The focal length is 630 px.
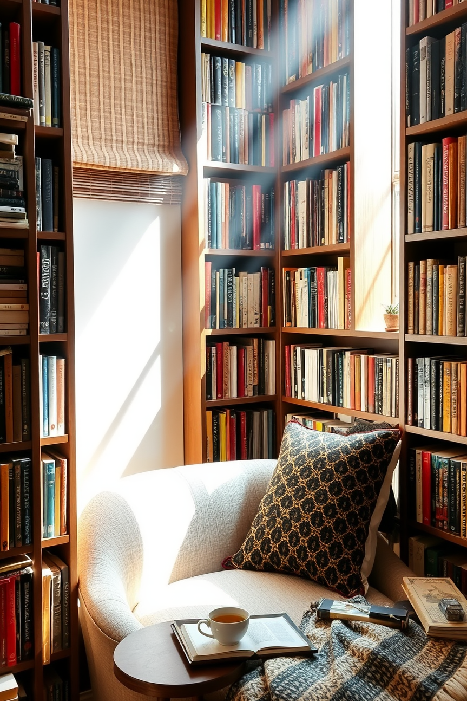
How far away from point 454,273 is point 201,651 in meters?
1.22

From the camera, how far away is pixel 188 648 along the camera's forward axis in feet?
4.43

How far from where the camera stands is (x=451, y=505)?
1.91 m

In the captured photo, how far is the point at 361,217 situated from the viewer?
2.27m

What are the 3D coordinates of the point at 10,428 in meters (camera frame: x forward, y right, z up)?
(1.76, -0.62, -0.21)

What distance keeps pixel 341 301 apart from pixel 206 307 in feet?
1.74

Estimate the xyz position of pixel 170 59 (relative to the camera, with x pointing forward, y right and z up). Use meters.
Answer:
(2.50, -0.25, 1.16)

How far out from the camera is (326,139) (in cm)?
238

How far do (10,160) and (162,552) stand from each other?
1.25 m

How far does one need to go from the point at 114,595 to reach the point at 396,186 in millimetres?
1696

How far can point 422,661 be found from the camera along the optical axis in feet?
4.63

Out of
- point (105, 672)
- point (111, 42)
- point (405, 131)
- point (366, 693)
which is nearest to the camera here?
point (366, 693)

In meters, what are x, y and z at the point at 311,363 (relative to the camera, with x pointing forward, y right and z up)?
(2.50, 0.31, -0.05)

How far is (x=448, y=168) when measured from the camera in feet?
6.05

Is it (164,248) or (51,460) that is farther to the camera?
(164,248)

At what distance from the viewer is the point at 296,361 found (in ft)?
8.56

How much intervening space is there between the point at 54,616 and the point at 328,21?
225cm

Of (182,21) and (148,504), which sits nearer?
(148,504)

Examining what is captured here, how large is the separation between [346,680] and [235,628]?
26cm

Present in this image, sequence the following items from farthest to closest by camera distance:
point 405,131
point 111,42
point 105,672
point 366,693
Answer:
point 111,42 > point 405,131 > point 105,672 > point 366,693

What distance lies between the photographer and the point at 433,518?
6.48 ft

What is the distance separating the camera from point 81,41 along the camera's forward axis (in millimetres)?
2274

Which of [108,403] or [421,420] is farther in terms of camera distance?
[108,403]
